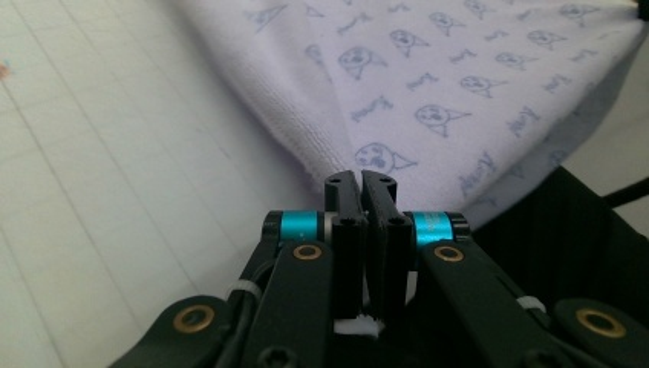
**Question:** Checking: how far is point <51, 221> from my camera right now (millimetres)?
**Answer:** Depth: 116 millimetres.

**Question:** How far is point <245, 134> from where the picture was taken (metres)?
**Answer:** Looks like 0.157 metres.

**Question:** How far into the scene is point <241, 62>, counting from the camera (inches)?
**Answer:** 5.9 inches.

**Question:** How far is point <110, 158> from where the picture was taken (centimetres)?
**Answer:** Its depth is about 13.4 centimetres.

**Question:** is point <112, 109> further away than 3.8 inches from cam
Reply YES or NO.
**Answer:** YES

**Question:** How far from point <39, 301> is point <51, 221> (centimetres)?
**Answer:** Approximately 2.8 centimetres.

